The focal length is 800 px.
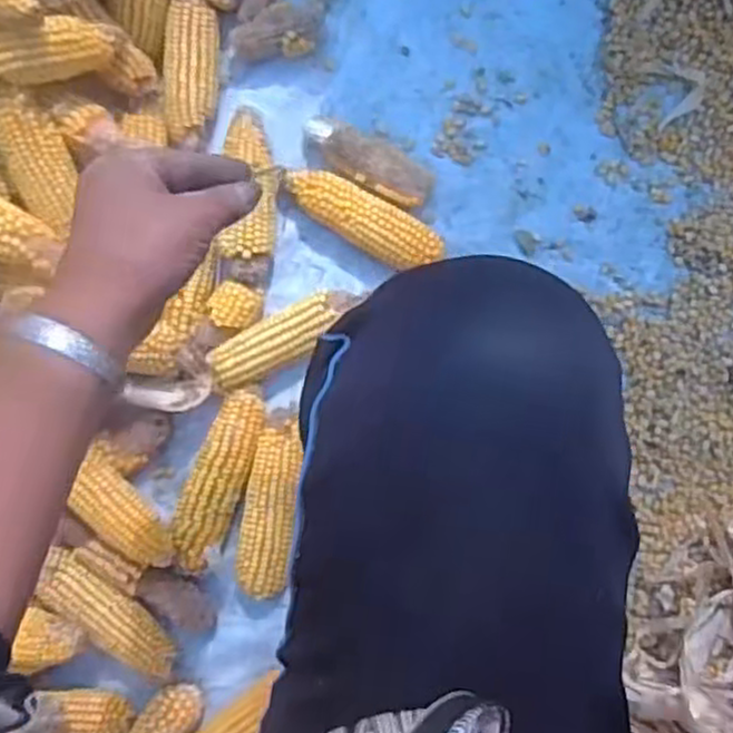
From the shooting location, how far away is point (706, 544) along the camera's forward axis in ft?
2.391

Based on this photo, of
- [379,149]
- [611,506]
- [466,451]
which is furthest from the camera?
[379,149]

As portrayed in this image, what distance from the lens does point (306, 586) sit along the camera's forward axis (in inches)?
15.11

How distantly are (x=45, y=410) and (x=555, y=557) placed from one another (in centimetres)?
22.7

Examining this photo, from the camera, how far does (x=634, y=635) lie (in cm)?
73.6

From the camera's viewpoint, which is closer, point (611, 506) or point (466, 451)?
point (466, 451)

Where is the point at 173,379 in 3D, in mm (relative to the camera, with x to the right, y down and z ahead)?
(-164, 11, 764)

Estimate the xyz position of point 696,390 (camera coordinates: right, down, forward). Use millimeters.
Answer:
(325, 23, 739)

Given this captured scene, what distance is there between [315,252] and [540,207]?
0.725 ft

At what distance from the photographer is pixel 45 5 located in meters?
0.695

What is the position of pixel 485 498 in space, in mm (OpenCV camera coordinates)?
(51, 54, 327)

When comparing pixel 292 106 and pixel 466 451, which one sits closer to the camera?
pixel 466 451

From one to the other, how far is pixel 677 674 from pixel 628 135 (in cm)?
51.0

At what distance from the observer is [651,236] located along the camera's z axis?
0.755 m

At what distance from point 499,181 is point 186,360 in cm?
33.0

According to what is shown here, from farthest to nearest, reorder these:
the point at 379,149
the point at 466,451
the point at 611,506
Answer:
the point at 379,149, the point at 611,506, the point at 466,451

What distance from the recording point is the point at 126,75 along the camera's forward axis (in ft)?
2.447

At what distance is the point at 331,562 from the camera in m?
0.369

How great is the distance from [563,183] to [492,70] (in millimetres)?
124

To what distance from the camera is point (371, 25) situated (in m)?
0.768

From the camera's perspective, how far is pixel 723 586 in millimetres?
710

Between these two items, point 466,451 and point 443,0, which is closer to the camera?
point 466,451

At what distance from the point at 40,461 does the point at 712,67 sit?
67.9 cm
